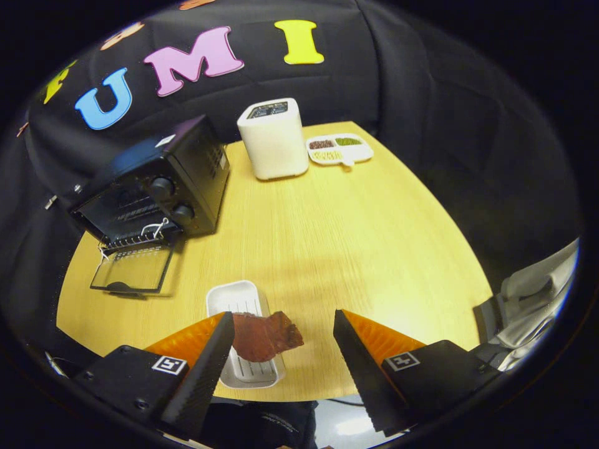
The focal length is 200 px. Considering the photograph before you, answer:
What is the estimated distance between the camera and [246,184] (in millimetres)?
447

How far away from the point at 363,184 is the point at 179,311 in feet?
1.411

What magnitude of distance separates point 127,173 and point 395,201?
0.462m

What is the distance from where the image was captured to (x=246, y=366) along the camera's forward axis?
0.185 m

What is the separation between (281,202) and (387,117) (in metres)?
0.807

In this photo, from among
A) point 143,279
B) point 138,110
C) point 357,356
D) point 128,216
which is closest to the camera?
point 357,356

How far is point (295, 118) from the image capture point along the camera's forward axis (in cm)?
34.3

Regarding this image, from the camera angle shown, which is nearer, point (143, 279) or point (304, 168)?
point (143, 279)

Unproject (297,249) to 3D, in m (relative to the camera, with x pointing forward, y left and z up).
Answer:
(0.314, 0.003, -0.044)

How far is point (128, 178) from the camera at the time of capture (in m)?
0.221

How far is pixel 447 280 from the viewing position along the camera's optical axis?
9.41 inches

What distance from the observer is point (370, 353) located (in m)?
0.078

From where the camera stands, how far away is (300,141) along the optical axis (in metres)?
0.386

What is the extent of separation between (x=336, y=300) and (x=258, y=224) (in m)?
0.202

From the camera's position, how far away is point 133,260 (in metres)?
0.335

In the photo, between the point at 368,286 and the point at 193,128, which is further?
the point at 193,128

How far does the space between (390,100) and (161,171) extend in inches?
37.71

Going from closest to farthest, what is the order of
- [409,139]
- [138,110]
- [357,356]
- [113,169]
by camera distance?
[357,356] → [113,169] → [138,110] → [409,139]

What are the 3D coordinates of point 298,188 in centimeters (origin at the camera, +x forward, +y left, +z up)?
(41.3, 0.1, 8.6)

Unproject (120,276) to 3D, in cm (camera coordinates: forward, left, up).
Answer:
(31.0, 39.7, -13.0)

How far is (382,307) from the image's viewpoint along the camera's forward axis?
235 mm

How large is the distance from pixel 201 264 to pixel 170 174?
178mm
